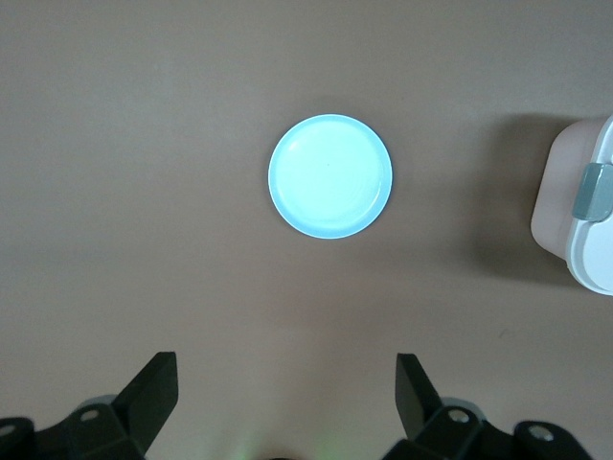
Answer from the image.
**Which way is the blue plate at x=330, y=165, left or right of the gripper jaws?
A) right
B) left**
A)

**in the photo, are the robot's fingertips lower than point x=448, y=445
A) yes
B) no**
B)

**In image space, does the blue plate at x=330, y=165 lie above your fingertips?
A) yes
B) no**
A)

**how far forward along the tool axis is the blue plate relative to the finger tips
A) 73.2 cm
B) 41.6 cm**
B)

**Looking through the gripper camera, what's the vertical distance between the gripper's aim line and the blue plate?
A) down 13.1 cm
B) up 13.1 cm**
B)

